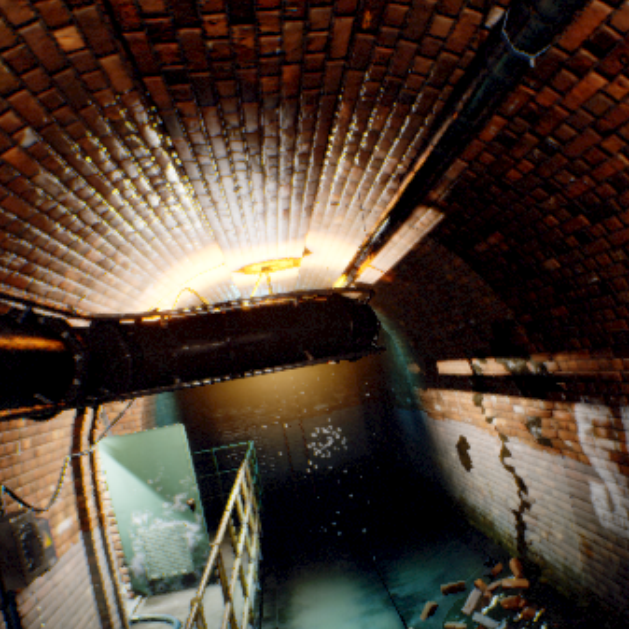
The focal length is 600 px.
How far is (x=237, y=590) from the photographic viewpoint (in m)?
7.09

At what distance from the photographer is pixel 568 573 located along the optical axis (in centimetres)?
532

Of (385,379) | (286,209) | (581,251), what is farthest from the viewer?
(385,379)

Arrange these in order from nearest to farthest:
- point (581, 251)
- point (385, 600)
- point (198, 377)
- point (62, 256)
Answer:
point (581, 251), point (62, 256), point (198, 377), point (385, 600)

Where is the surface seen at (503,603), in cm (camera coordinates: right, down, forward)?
(214, 330, 616)

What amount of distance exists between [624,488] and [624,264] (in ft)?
6.18

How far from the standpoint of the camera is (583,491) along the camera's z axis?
4.80 meters

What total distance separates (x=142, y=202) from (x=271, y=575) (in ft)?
25.1

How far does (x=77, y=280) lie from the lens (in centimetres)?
468

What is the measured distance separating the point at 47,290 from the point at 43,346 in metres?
1.38

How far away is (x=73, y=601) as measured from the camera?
17.7ft

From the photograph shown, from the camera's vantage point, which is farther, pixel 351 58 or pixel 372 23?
pixel 351 58

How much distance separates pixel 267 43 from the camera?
249 cm

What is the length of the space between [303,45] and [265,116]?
24.9 inches

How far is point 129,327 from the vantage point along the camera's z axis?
4.23m

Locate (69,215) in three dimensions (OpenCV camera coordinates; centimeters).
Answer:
(-135, -52, 379)

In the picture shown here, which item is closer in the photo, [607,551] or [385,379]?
[607,551]

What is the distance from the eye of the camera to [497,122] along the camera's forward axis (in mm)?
3090

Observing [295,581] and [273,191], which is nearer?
[273,191]

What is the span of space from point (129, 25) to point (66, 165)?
3.91 feet

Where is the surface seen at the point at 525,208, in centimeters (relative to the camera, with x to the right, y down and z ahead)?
(133, -65, 374)

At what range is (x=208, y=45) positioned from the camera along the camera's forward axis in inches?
96.6

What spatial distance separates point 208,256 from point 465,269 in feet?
8.80
